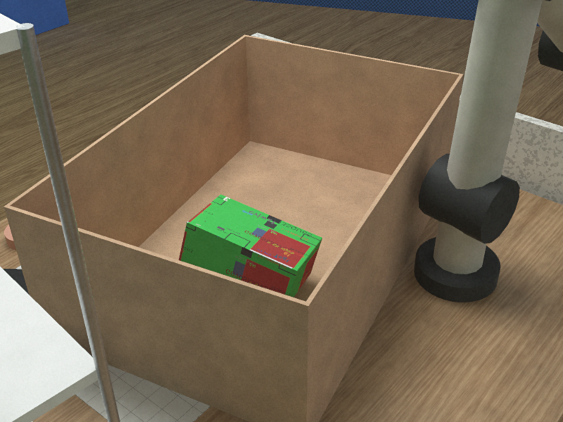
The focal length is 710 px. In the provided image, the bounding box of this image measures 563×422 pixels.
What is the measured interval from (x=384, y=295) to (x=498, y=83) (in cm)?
33.7

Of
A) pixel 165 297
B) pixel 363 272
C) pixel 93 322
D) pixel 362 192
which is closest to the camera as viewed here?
pixel 93 322

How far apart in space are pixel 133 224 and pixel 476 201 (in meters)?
0.516

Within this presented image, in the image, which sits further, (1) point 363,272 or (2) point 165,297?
(1) point 363,272

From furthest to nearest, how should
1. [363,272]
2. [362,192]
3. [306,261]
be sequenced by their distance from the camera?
[362,192] → [306,261] → [363,272]

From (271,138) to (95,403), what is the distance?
659 mm

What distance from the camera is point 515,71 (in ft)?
2.820

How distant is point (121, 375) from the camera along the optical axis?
0.922 metres

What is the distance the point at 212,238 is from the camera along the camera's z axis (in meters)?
0.968

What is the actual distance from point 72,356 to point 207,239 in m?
0.418

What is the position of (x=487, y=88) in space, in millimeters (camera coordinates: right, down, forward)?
(252, -149, 873)

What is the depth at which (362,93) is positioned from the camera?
1.240 metres

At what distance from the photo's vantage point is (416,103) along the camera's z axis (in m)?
1.202

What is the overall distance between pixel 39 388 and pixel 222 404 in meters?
0.361

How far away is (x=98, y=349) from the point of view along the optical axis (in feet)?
1.772

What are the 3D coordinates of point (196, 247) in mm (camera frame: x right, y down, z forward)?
(-117, 51, 984)

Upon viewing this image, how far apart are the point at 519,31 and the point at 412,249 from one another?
1.335 ft

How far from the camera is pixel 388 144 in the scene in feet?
4.167

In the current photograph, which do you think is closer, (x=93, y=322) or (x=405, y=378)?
(x=93, y=322)

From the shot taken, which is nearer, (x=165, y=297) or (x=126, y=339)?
(x=165, y=297)

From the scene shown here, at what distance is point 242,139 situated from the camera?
137.8 centimetres

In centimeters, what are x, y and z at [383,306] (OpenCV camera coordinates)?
(14.7, 13.7, 102.6)

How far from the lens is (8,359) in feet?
1.853
